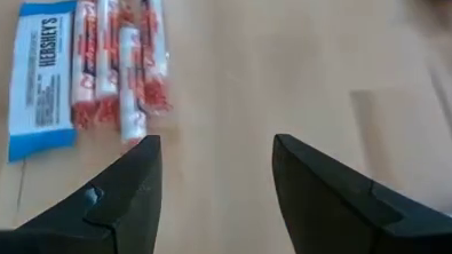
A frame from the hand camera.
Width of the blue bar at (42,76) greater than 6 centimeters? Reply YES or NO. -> NO
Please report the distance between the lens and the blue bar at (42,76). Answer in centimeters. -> roughly 19.2 centimeters
